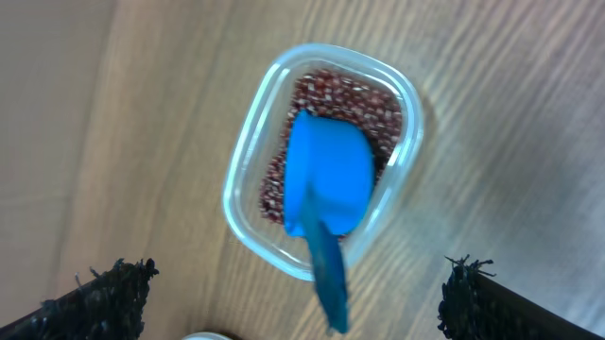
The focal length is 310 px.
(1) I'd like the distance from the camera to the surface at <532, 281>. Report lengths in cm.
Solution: 23.0 centimetres
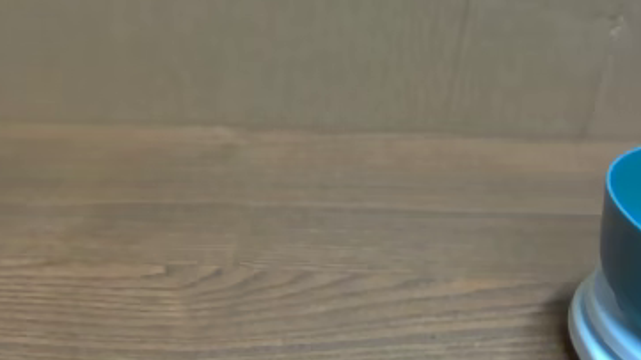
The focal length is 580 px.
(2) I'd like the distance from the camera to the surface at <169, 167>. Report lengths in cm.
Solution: 52.6 centimetres
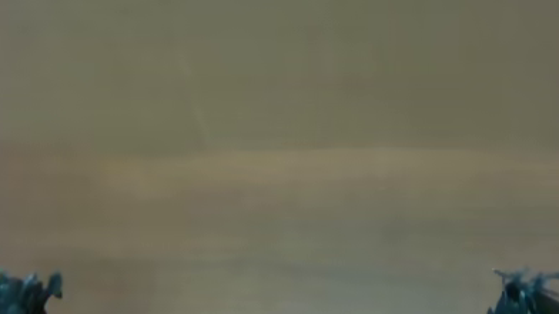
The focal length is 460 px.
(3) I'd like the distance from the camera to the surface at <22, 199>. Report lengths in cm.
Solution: 53.3 centimetres
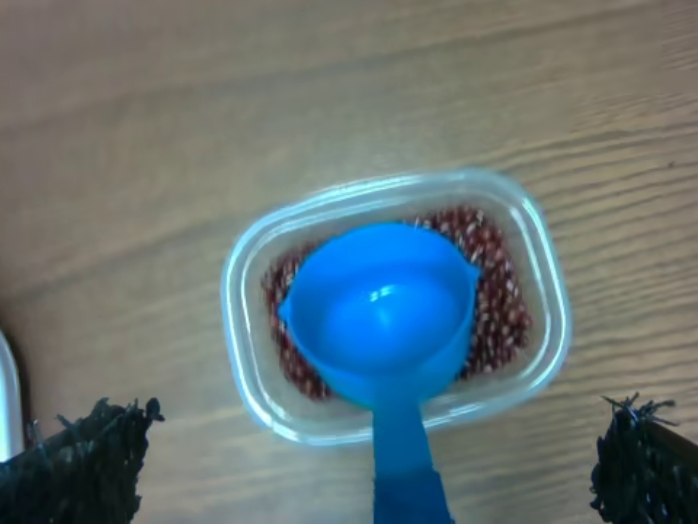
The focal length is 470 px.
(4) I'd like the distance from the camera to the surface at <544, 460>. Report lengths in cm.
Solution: 27.1 centimetres
